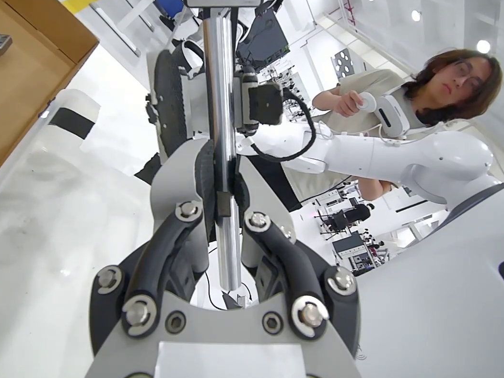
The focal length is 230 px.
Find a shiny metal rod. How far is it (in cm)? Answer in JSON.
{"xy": [216, 28], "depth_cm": 10.9}
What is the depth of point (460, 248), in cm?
30.8
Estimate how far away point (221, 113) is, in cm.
11.9
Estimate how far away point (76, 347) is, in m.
0.217
